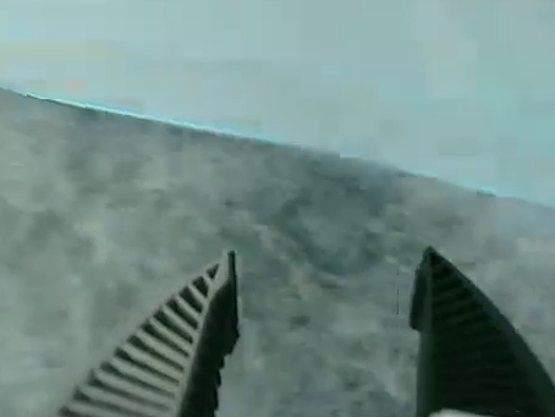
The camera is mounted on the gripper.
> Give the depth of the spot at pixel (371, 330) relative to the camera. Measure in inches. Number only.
6.4
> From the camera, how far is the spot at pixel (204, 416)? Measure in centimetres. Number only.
9.8
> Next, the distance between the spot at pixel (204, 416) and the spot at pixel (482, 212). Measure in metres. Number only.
0.109
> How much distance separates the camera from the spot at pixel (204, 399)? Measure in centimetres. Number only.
9.8
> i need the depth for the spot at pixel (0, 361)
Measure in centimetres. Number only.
17.1
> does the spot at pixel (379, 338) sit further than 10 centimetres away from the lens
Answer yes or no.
yes
